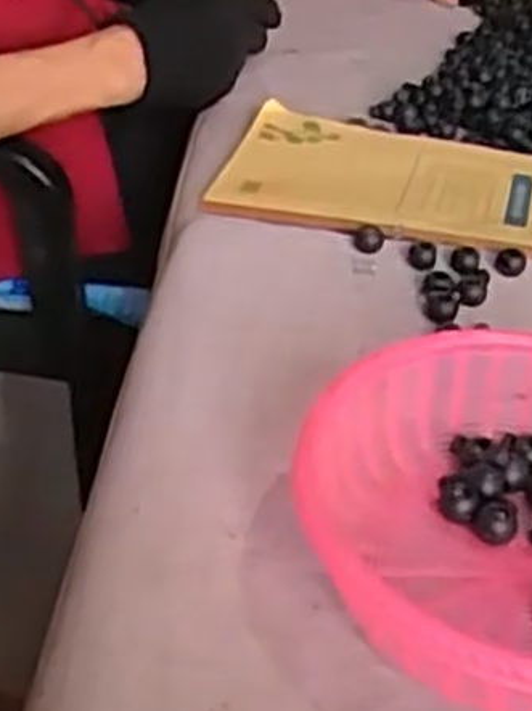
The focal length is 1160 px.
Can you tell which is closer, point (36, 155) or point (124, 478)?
point (124, 478)

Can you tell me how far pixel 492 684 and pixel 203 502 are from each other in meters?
0.147

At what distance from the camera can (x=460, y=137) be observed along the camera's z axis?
77.0cm

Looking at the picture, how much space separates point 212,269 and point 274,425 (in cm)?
14.0

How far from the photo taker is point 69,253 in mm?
864

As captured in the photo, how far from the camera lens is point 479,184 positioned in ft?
2.297

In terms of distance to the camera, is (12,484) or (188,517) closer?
(188,517)

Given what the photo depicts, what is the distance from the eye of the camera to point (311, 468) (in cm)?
38.2

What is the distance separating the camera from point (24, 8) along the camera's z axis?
867mm

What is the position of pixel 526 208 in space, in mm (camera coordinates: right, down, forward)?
(155, -87, 677)

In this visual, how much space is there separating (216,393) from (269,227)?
0.538 feet

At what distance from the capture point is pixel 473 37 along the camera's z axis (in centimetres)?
91.8

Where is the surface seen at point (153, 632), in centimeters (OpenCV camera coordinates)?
(-3.7, 9.2, 39.2)

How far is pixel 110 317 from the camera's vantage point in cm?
90.8

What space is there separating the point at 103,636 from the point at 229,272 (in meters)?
0.250

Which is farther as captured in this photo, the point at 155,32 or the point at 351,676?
the point at 155,32

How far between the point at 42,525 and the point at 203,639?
3.606 ft

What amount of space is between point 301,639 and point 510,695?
0.275 feet

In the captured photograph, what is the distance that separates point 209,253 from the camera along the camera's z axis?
2.015ft

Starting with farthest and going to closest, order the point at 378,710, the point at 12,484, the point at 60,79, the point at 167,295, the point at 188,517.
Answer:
1. the point at 12,484
2. the point at 60,79
3. the point at 167,295
4. the point at 188,517
5. the point at 378,710

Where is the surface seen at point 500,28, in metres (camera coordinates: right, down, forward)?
(0.189, -0.264, 0.915)

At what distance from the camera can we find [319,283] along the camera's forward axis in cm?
58.8

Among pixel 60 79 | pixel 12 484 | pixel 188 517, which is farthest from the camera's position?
pixel 12 484
